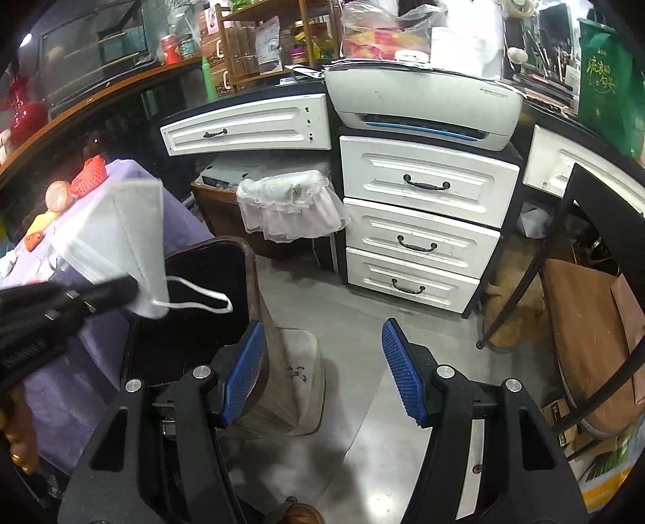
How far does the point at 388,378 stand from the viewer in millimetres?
687

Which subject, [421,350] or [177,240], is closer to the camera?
[421,350]

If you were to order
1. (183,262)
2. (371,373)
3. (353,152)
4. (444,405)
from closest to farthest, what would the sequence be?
(444,405) → (183,262) → (353,152) → (371,373)

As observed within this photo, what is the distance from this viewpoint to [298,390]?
1.565 feet

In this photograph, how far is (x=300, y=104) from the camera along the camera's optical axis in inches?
19.85

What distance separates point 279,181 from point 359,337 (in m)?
0.560

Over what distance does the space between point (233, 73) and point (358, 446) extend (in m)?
1.315

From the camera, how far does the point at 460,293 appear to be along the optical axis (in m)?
0.676

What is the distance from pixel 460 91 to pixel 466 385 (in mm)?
461

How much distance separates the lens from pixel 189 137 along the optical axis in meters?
0.737

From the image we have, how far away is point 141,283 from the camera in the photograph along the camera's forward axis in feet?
0.441

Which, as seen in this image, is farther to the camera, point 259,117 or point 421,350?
point 259,117

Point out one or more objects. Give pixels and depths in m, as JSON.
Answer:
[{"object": "dark trash bin", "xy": [208, 267], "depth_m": 0.421}]

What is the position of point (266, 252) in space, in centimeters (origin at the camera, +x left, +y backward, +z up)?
(25.3, -109.8, 3.8)

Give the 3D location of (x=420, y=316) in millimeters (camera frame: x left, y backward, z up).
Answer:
(-349, -825, -199)

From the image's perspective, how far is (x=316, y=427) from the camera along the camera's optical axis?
1.978ft

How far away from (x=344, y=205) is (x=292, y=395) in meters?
0.488

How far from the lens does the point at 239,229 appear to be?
1.039 m
